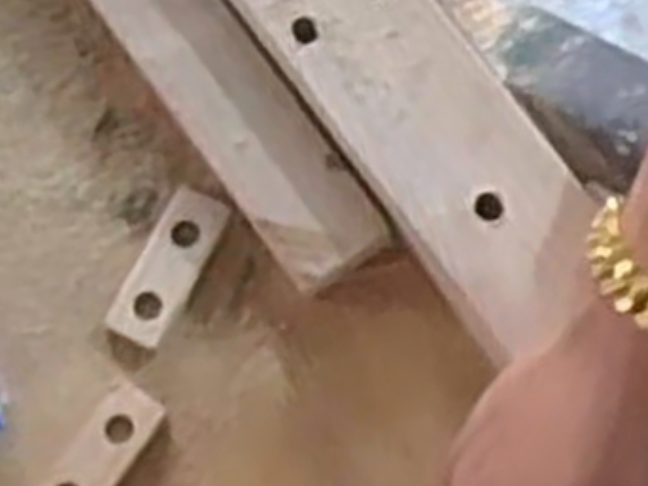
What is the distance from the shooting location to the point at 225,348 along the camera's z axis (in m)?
0.481

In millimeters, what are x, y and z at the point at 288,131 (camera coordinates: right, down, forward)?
(-11, -35, 468)

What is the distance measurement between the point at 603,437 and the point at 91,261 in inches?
7.62

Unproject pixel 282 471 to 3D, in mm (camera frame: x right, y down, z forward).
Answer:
(-13, 71, 473)

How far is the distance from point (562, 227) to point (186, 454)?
13.7cm

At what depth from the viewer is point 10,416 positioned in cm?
47.7

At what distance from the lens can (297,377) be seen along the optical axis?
0.479 m

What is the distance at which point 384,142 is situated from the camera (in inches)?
18.00

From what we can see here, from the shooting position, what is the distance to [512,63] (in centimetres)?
49.6

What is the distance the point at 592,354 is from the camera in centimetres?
37.4

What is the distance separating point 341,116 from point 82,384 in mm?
117

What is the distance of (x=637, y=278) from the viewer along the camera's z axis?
14.12 inches

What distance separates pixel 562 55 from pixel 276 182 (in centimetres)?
10.2

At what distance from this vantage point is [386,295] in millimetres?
486

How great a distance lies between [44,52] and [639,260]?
0.233 metres

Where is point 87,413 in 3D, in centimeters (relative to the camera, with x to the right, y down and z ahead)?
(-7.3, 5.3, 47.7)

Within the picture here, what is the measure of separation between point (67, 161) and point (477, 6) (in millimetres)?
150

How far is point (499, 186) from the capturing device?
1.487ft
